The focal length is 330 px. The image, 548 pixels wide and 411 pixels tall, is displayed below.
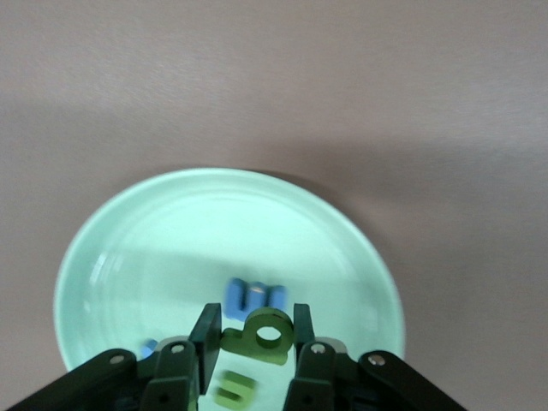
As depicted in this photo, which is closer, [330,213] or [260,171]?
[330,213]

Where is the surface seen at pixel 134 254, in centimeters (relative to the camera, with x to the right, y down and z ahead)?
(-8.8, 2.8, 20.3)

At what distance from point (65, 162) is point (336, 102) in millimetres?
164

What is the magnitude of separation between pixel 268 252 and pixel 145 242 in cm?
7.5

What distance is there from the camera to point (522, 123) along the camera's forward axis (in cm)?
17.8

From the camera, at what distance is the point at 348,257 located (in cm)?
18.9

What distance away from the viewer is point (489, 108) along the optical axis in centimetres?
17.7

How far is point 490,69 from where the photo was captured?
17.3 centimetres

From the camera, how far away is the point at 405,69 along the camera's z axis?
17.5 cm

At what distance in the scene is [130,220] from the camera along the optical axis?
19.3 centimetres

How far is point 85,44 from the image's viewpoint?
0.181 meters

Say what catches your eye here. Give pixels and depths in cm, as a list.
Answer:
- green plate [129,232]: 19.7 cm

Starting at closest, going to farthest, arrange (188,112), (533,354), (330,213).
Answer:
(330,213), (188,112), (533,354)

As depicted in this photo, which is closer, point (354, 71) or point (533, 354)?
point (354, 71)

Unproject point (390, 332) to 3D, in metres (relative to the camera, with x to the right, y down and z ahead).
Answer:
(0.062, 0.068, 0.182)

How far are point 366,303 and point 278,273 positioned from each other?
54 mm

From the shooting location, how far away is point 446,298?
0.203 m

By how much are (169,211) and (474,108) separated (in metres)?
0.179
